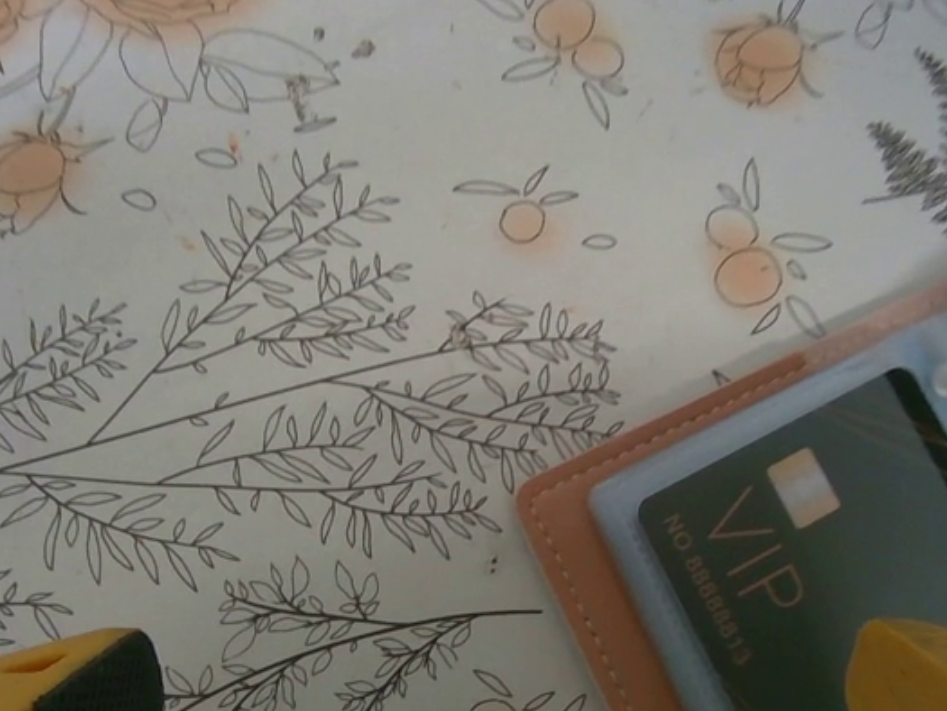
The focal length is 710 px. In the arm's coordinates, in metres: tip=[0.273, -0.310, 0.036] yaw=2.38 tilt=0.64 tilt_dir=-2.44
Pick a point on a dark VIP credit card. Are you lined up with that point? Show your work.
Dark VIP credit card: at (819, 542)
Going straight down, the gripper lands at: (489, 634)
Offset right in the image: about 0.052 m
Offset up in the image: about 0.015 m
Image right, in the arm's axes = (cos(yaw), sin(yaw)) = (cos(2.38), sin(2.38)) = (-0.724, 0.690)
Image up, in the arm's axes = (-sin(yaw), cos(yaw)) = (-0.690, -0.724)
Move = offset right * image right + offset up * image up = 0.052 * (-0.724, 0.690) + 0.015 * (-0.690, -0.724) = (-0.048, 0.025) m
Goal = tip + move = (0.273, -0.310) + (-0.048, 0.025) = (0.225, -0.285) m
Length of the move = sqrt((-0.048)^2 + 0.025^2) = 0.054 m
Lined up (within 0.02 m)? 0.054 >= 0.02, so no
